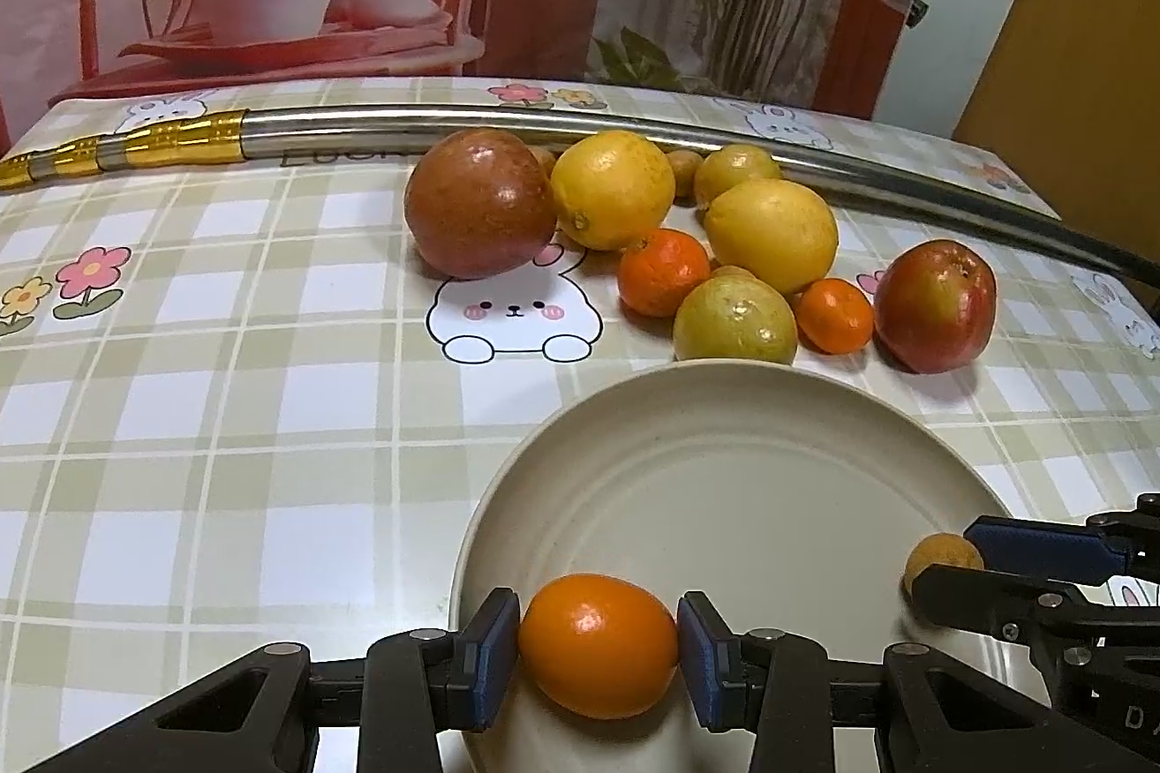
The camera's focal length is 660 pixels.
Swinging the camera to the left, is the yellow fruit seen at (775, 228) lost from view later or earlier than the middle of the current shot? earlier
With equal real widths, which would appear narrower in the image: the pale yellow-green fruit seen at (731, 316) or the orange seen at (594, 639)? the pale yellow-green fruit
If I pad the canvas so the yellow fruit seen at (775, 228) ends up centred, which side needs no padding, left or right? left
